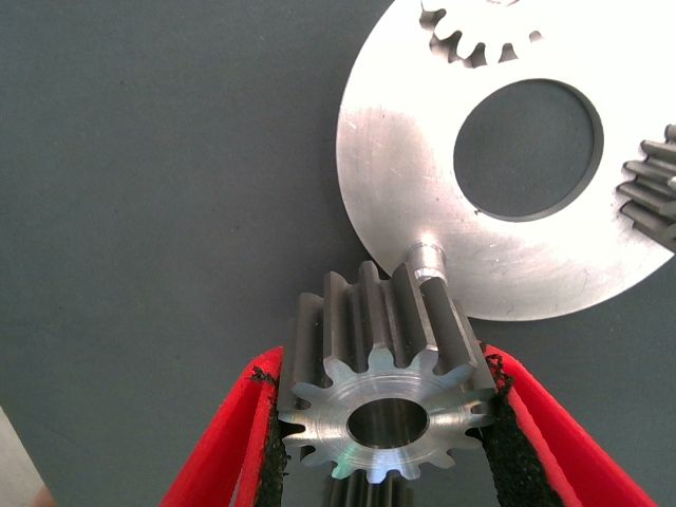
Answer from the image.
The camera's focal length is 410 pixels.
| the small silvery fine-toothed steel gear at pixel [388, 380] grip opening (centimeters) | 3.9 |
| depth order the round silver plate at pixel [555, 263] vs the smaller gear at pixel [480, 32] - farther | round silver plate |
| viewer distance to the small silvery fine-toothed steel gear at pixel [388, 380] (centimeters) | 7.3 |
